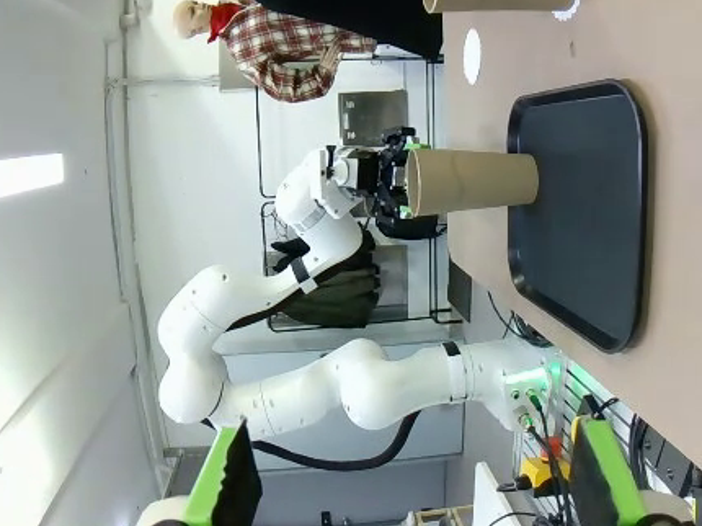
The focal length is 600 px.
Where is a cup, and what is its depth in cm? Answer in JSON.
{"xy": [448, 180], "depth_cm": 68.4}
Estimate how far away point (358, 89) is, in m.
4.215
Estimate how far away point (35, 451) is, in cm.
261.7
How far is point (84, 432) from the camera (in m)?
3.208
